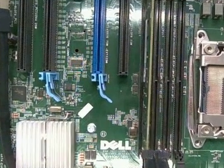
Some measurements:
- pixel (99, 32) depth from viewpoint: 18.4 cm
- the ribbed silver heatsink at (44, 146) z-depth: 18.6 cm
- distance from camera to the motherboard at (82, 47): 19.2 cm
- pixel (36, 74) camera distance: 19.5 cm
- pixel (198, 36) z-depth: 18.5 cm
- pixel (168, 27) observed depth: 18.5 cm
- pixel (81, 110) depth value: 19.2 cm
